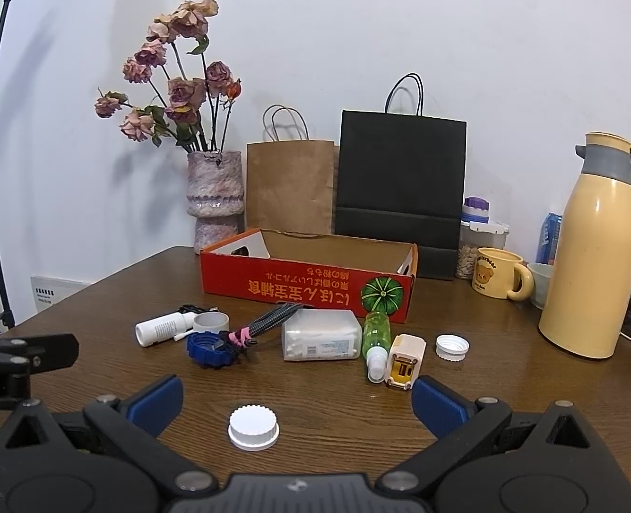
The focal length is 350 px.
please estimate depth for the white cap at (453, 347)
approx. 386 millimetres
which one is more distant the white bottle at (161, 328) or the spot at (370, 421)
the white bottle at (161, 328)
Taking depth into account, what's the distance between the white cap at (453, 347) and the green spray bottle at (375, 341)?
approx. 101 millimetres
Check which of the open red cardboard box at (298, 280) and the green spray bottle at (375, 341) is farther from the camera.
the open red cardboard box
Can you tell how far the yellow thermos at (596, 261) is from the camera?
approx. 363 millimetres
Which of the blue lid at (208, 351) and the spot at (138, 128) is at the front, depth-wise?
the blue lid at (208, 351)
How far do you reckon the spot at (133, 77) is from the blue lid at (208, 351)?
approx. 670 millimetres
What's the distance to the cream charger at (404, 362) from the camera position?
approx. 323 millimetres
